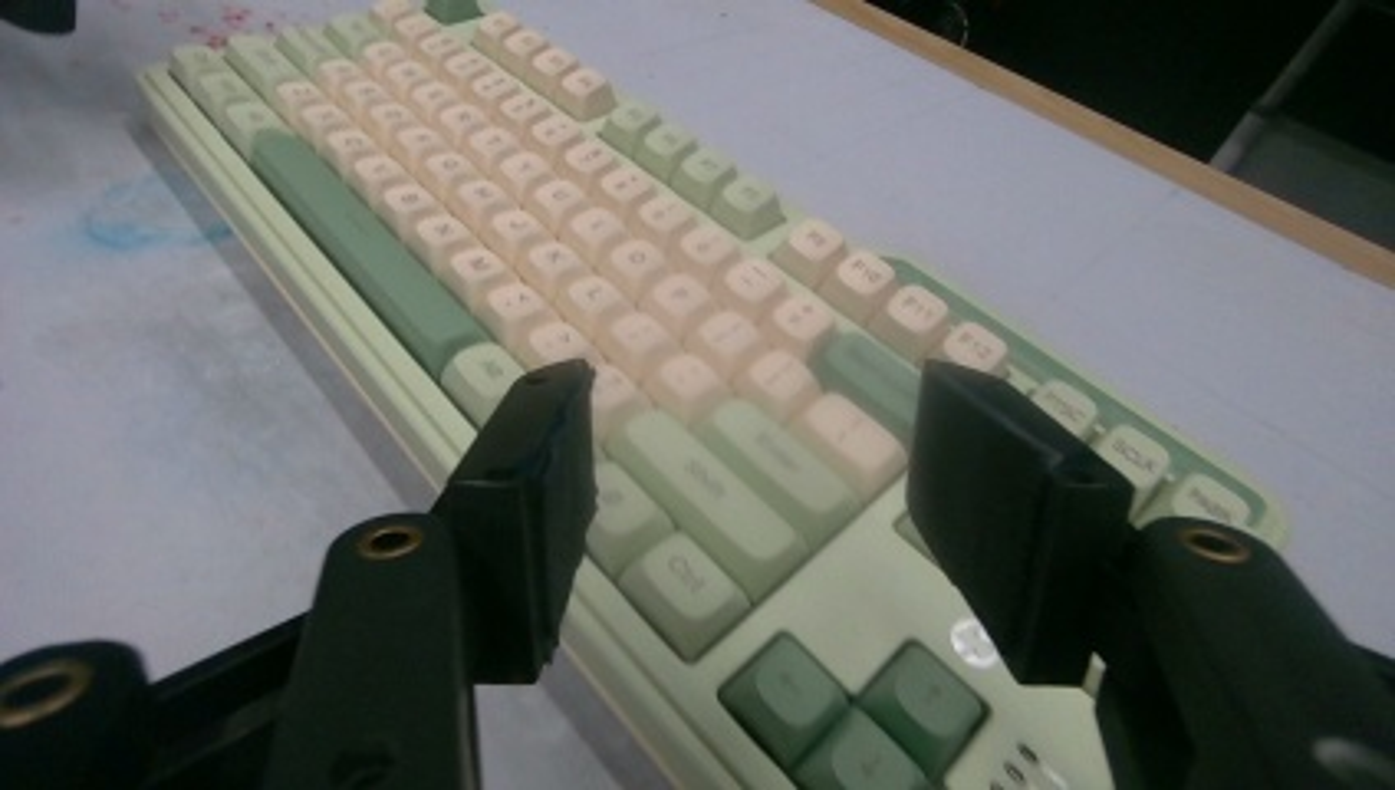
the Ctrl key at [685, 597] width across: 2.1 cm
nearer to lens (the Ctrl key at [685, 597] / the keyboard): the Ctrl key
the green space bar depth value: 18.1 cm
